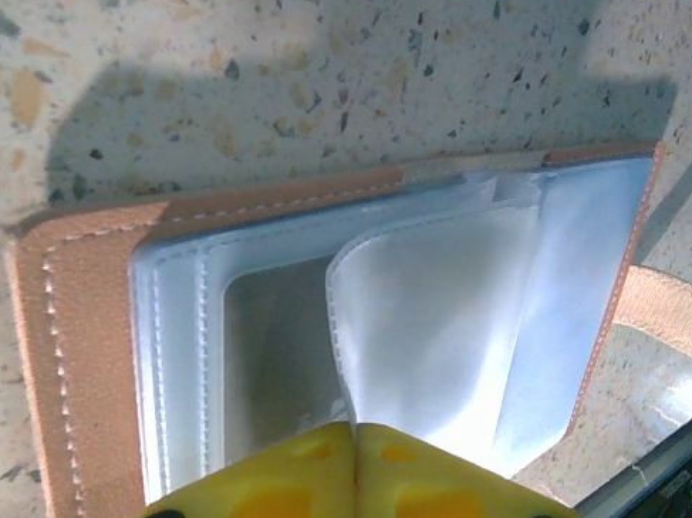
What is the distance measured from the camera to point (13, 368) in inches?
2.70

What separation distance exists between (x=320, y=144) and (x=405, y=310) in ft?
0.110

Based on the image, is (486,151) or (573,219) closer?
(486,151)

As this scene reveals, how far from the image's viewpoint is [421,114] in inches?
3.79

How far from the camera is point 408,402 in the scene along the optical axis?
0.354 feet

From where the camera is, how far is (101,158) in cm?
6.6

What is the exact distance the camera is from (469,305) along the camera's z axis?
0.358 feet

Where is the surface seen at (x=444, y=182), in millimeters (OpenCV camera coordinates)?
(18, -14, 101)

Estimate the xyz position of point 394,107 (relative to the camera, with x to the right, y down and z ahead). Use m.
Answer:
(0.008, -0.025, 0.092)

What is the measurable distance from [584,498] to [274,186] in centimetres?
26.0

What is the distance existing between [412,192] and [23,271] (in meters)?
0.060

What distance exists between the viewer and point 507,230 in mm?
108

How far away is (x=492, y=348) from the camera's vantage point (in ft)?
0.393

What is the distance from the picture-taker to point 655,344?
0.785 ft

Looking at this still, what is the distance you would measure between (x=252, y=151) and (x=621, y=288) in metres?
0.137

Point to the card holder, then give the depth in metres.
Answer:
(71, 339), 0.069 metres

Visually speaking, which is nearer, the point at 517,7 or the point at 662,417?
the point at 517,7

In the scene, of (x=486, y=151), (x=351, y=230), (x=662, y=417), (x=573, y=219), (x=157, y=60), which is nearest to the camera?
(x=157, y=60)
